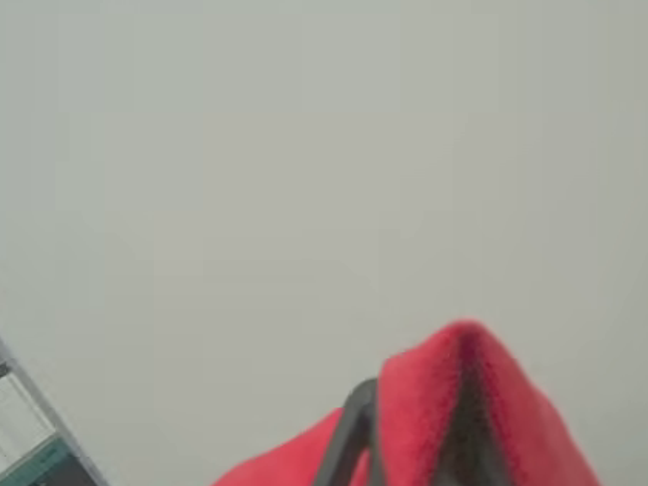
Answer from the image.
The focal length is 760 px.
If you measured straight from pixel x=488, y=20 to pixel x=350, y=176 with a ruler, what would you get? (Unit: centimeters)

18.6

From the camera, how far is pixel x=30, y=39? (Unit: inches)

31.8

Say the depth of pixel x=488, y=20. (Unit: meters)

0.585

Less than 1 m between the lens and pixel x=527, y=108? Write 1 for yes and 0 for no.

1

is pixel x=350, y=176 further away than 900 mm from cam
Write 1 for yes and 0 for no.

0

